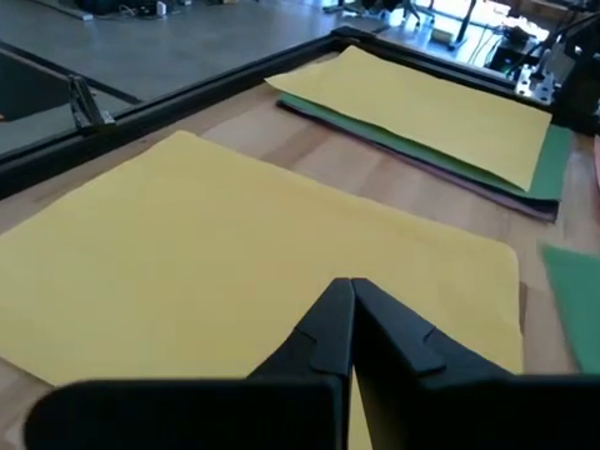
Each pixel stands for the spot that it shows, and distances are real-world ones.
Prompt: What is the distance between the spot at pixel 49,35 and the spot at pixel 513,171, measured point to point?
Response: Roughly 349.3 cm in a straight line.

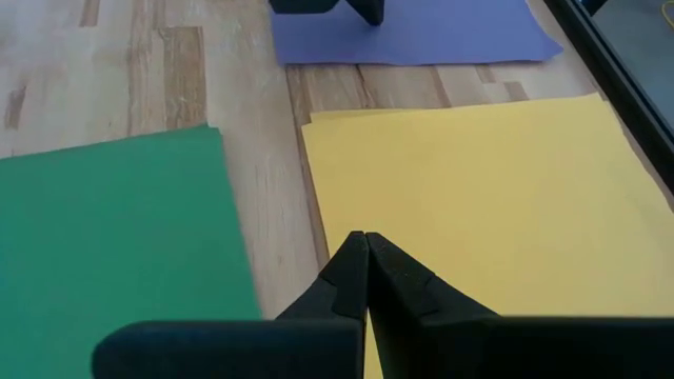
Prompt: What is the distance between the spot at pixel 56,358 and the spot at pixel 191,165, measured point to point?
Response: Roughly 14.0 cm in a straight line.

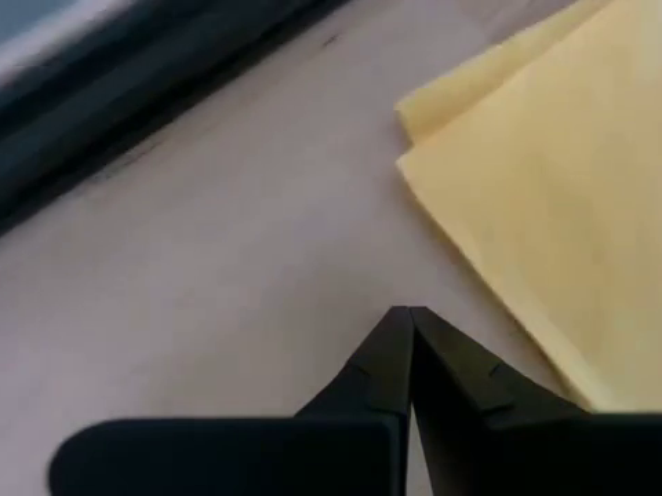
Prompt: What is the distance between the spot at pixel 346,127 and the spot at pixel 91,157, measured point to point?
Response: Roughly 6.7 cm in a straight line.

